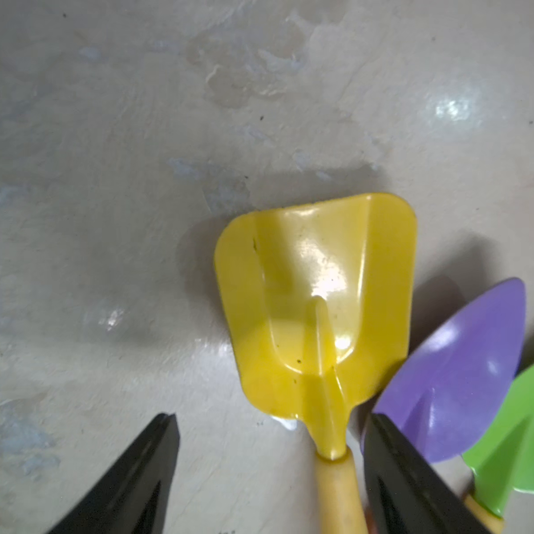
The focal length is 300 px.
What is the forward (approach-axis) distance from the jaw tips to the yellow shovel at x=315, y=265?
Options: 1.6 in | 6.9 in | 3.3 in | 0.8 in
1.6 in
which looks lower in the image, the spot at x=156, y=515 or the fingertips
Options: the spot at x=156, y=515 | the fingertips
the spot at x=156, y=515
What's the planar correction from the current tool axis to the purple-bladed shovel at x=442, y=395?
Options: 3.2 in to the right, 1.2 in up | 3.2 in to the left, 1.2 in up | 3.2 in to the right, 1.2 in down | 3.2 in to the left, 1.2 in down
3.2 in to the right, 1.2 in down
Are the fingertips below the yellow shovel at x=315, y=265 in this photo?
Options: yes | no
yes
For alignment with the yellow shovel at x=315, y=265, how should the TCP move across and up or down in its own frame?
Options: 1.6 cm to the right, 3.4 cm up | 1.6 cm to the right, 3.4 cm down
1.6 cm to the right, 3.4 cm up
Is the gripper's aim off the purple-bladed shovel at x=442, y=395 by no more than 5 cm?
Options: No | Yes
No
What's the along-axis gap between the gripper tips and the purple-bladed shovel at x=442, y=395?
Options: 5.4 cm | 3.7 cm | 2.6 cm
3.7 cm
